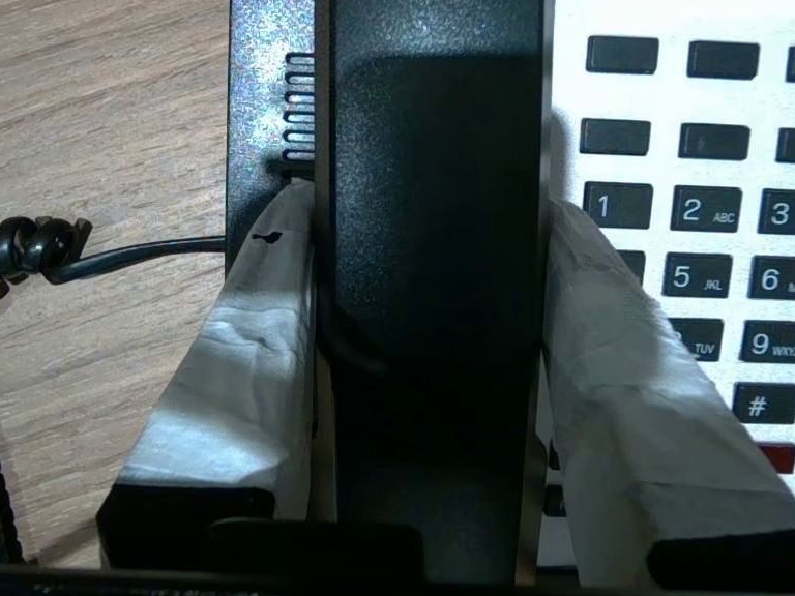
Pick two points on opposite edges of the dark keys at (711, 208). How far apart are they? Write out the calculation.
Physical span: about 1.5 cm
Edge pixels: (672, 207), (739, 210)
Span in the image = sqrt((739 - 672)^2 + (210 - 207)^2) = 67 px
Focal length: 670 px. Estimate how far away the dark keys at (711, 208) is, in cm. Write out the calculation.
Distance = focal length * physical span / span in the image = 670 * 1.5 / 67 = 15.0 cm
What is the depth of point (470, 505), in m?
0.125
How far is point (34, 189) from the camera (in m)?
0.185
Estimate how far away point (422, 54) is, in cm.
11.7
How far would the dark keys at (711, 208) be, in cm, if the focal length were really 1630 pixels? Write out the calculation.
Distance = focal length * physical span / span in the image = 1630 * 1.5 / 67 = 36.5 cm
